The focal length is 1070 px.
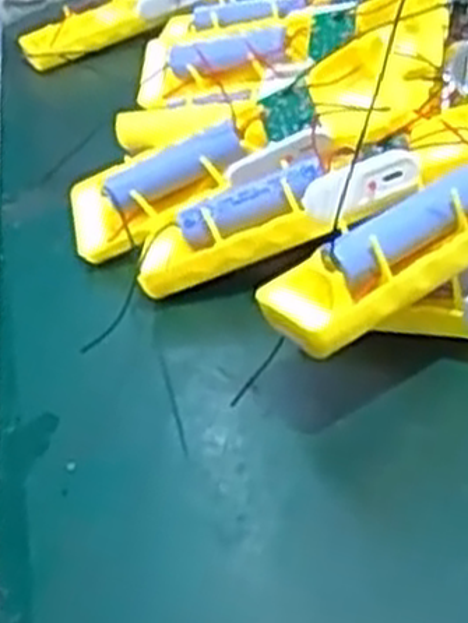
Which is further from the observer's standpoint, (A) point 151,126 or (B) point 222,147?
(A) point 151,126

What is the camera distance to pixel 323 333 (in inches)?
13.89

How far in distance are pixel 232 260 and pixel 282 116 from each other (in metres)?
0.071

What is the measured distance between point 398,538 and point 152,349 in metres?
0.145

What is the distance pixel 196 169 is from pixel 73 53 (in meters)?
0.280

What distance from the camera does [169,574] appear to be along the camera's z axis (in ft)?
1.167

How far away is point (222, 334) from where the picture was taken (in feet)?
1.465

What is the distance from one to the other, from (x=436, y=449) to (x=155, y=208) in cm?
18.5

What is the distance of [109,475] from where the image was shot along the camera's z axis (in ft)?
1.286

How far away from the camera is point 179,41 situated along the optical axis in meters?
0.577

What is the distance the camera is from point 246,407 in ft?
1.304

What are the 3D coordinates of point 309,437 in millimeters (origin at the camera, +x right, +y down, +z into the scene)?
(27, 44, 381)

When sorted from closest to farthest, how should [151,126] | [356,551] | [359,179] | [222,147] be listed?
[356,551]
[359,179]
[222,147]
[151,126]

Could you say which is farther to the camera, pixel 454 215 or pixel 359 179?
pixel 359 179

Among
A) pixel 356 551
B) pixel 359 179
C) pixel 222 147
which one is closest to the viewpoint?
pixel 356 551

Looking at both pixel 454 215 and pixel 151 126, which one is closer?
pixel 454 215

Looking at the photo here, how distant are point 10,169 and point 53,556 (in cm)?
28.9

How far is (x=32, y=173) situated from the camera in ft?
1.915

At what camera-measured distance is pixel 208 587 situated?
0.348 metres

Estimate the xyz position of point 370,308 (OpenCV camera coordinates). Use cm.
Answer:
(4.6, -0.1, 35.8)

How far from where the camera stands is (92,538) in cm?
37.2

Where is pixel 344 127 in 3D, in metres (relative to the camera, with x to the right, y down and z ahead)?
(0.047, -0.079, 0.454)

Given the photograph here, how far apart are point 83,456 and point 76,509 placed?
23mm
